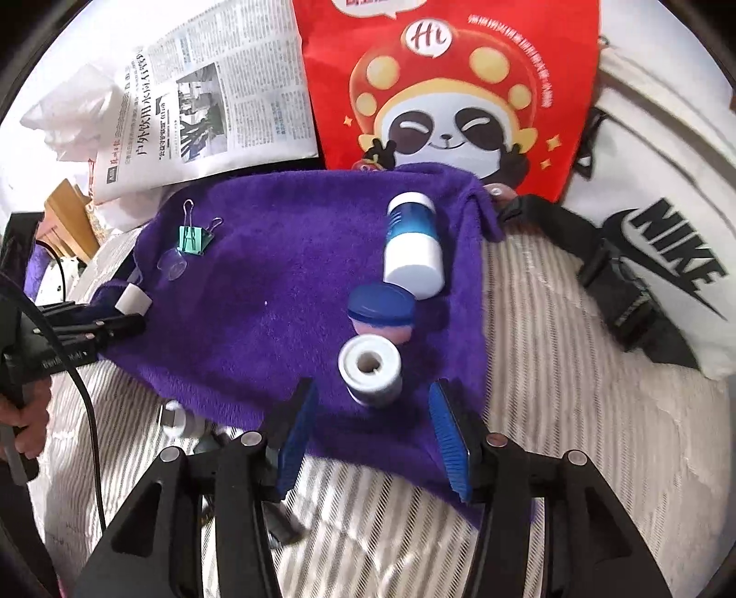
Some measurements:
Question: How far from the camera would you say the red panda bag at (451,88) is (millimeters)? No need to be exact.
Answer: 155

Question: How far does the camera sit from point (389,507) (millimeters)? No need to be exact.
Answer: 121

Question: Say which is nearer to the lens: the blue-and-white bottle at (413,243) or the white roll at (369,370).
Answer: white roll

